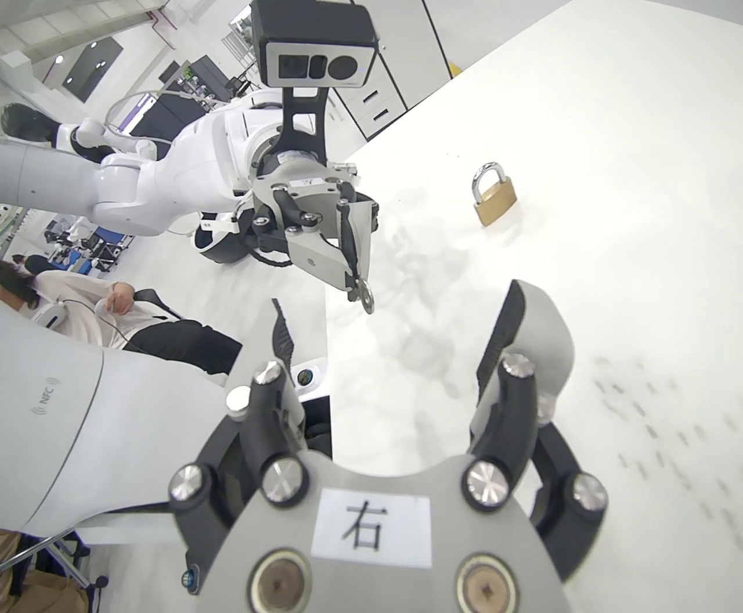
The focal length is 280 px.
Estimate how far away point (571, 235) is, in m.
0.244
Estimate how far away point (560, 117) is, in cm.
31.7
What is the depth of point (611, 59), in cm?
31.5
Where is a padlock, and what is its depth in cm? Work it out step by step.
Pixel: (494, 197)
Edge pixels: (474, 200), (512, 183)
Apparent size = √((512 - 474)² + (200 - 183)²) = 42 px
Real size ≈ 4.1 cm
Distance = focal length · real size / apparent size = 280 · 4.1 / 42 = 27.3 cm
